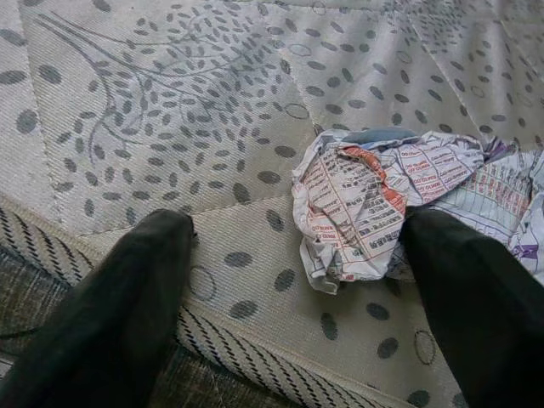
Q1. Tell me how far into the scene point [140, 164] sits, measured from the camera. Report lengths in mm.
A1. 104 millimetres

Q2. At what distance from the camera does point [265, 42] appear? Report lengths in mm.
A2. 146 millimetres

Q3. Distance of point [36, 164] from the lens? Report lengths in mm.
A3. 94 millimetres

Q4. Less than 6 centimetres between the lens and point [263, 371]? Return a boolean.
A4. false

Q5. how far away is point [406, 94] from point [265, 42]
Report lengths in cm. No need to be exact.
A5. 7 centimetres

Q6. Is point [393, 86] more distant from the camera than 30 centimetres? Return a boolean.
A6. false

